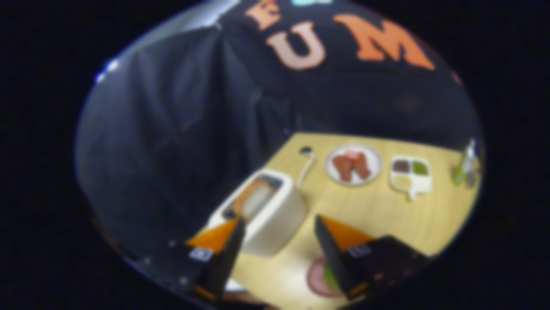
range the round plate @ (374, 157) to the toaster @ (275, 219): 0.406 meters
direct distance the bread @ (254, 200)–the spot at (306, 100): 0.763 meters
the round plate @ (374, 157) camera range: 0.415 meters
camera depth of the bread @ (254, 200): 0.238 meters
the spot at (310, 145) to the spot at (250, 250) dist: 0.539 meters
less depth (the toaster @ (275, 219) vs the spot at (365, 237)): The spot at (365, 237)
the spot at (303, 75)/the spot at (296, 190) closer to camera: The spot at (296, 190)
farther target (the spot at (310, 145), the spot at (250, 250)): The spot at (310, 145)
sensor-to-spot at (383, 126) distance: 0.522 meters
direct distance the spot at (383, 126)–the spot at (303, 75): 0.518 meters
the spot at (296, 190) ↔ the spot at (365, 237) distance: 0.219 meters
